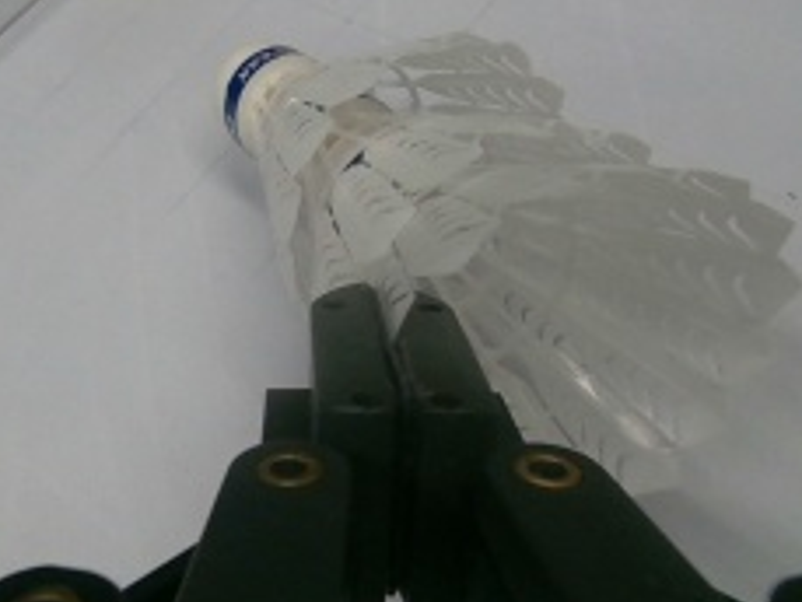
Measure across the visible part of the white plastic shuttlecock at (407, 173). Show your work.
Real size ≈ 12.1 cm
Opposite edges: (228, 66), (735, 370)
Apparent size = √((735 − 228)² + (370 − 66)²) = 591 px
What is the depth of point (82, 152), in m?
0.204
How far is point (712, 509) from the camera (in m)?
0.134
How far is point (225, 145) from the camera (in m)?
0.194
